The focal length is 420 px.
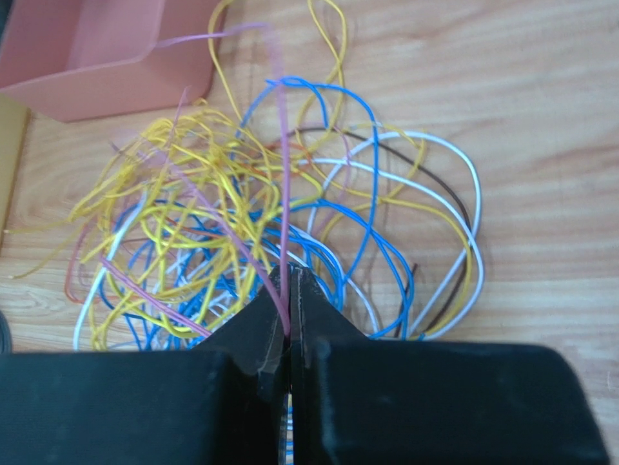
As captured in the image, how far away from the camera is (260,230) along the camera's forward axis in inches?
9.61

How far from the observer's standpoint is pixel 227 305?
0.248m

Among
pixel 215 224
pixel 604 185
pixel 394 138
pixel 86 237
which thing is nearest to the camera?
pixel 604 185

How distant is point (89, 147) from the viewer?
349 mm

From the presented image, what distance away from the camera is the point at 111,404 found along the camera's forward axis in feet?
0.102

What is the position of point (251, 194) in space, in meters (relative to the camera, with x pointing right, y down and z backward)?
(-0.038, -0.024, -0.267)

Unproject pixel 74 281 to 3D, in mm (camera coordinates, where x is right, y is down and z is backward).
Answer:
(-186, 39, -318)

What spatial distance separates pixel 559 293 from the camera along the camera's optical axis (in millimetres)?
190

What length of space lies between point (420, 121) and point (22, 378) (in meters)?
0.232

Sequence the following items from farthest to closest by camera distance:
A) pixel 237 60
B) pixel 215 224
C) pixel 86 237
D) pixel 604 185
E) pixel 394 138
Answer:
1. pixel 86 237
2. pixel 237 60
3. pixel 215 224
4. pixel 394 138
5. pixel 604 185

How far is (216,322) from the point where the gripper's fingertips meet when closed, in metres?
0.113

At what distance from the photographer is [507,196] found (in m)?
0.208

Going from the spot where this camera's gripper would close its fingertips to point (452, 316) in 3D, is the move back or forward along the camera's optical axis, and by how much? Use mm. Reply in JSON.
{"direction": "forward", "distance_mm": 56}

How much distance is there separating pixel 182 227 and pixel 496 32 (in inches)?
8.49

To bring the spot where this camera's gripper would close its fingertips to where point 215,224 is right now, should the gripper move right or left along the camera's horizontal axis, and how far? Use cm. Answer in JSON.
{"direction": "left", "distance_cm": 5.4}

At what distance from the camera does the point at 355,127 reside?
249mm

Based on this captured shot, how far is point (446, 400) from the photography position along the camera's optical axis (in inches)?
1.26

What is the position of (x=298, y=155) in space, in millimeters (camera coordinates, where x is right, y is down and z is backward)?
(-7, -48, -259)

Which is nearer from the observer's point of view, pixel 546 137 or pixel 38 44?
pixel 546 137

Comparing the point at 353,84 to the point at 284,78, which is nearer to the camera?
the point at 353,84

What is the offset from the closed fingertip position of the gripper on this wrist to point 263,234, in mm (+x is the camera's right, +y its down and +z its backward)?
(-20, -15, -101)

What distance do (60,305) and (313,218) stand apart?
222 mm

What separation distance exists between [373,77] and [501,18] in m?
0.074

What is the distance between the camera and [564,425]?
0.031 m

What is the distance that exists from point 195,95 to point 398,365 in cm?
29.9

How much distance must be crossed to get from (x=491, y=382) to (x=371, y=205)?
20.3cm

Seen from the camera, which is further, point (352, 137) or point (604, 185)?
point (352, 137)
